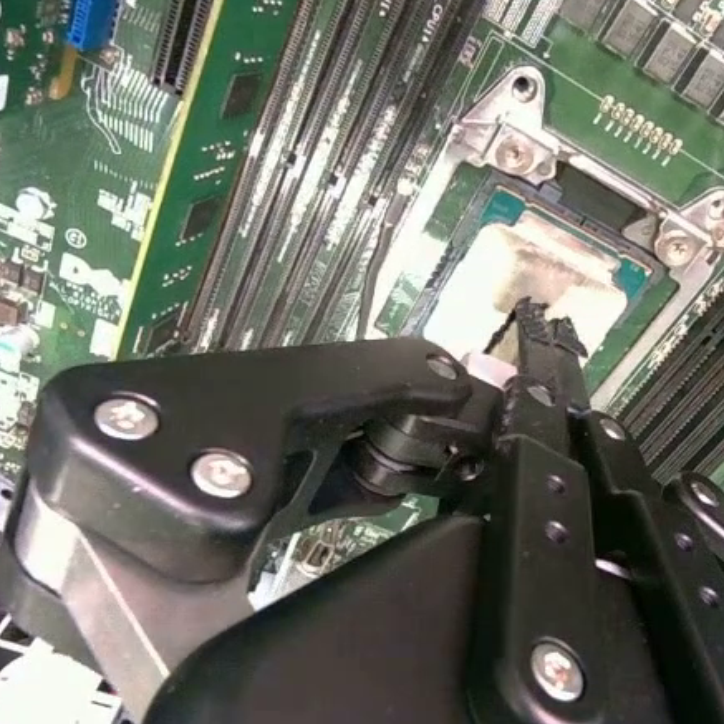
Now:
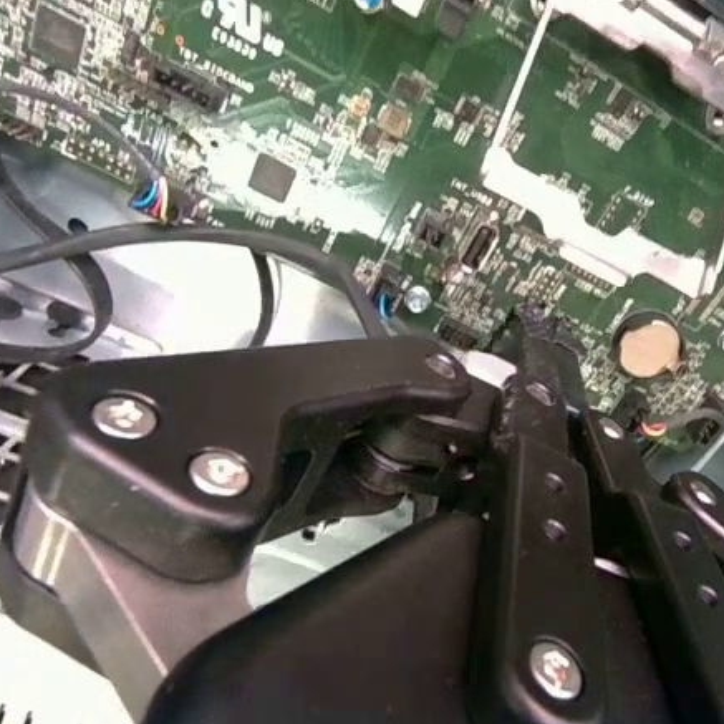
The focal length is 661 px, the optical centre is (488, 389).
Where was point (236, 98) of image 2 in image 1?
hidden
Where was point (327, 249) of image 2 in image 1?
hidden
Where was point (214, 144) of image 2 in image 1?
hidden
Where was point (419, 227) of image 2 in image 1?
hidden
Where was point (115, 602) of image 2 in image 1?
on the gripper
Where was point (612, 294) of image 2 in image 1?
hidden
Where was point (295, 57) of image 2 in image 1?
hidden
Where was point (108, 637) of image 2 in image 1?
on the gripper
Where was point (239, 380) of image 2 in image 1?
on the gripper
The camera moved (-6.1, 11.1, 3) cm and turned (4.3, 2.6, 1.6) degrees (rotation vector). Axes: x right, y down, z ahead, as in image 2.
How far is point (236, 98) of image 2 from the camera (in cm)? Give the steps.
Match in image 1: hidden, so can't triangulate
Depth ≈ 17.0 cm
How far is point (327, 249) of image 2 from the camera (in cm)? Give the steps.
Match in image 1: hidden, so can't triangulate
Depth ≈ 19.2 cm
